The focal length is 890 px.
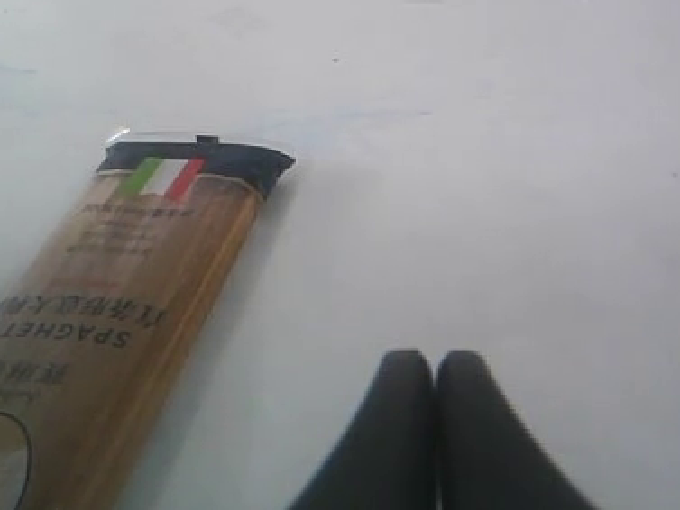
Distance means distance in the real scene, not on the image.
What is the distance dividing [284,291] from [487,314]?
0.093m

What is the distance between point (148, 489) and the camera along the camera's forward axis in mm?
335

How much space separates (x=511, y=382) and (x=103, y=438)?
15.1 centimetres

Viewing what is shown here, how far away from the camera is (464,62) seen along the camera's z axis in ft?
1.792

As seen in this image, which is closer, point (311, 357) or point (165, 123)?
point (311, 357)

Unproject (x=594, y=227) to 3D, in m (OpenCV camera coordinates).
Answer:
(0.120, -0.012, 0.411)

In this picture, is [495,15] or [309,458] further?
[495,15]

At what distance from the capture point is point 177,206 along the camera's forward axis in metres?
0.414

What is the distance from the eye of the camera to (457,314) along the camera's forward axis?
0.380 meters

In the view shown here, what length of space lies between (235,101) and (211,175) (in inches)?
4.79

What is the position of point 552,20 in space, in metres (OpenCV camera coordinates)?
(0.142, -0.157, 0.576)

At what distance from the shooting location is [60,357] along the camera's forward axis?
348 millimetres

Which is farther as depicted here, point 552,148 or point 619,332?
point 552,148

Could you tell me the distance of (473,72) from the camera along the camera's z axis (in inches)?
21.08

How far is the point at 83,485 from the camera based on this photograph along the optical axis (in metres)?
0.315

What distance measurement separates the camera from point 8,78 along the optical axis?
1.962 ft

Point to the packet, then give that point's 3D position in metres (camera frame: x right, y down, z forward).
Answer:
[42,386], at (-0.106, 0.047, 0.338)

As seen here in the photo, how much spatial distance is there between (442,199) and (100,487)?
0.687 ft
